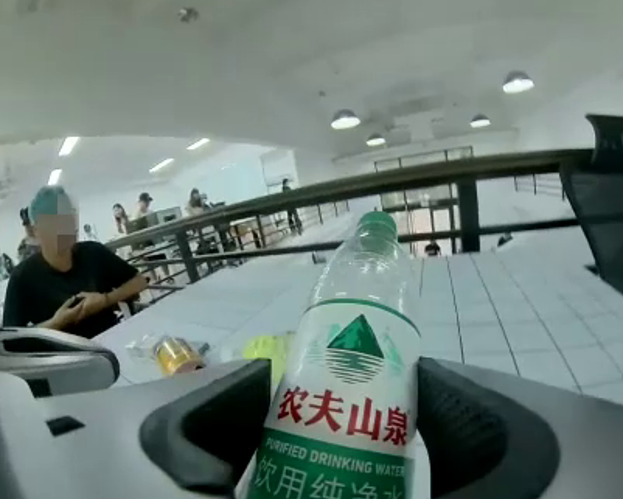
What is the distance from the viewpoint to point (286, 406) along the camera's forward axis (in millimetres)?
87

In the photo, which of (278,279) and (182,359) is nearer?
(182,359)

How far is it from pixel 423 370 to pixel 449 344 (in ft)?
0.86

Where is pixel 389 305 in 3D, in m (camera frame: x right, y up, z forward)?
(0.036, -0.026, 0.103)

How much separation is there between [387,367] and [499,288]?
0.45 meters

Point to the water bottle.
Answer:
(345, 317)

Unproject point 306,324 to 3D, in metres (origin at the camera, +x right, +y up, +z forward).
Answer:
(-0.003, -0.035, 0.109)

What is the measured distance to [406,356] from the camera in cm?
9.5

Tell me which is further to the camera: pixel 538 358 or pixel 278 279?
pixel 278 279

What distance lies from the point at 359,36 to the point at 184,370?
4.57 m

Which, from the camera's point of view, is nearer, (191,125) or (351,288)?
(351,288)

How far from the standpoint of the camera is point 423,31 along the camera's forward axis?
272.5 centimetres

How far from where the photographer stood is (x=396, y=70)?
3848 millimetres

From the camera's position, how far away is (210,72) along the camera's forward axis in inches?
113.10

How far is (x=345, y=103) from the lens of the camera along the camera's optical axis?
5120 millimetres

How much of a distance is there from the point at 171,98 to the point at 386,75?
4.03 m

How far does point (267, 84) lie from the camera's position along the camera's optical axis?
3935mm

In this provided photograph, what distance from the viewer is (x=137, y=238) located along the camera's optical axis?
149.9 cm
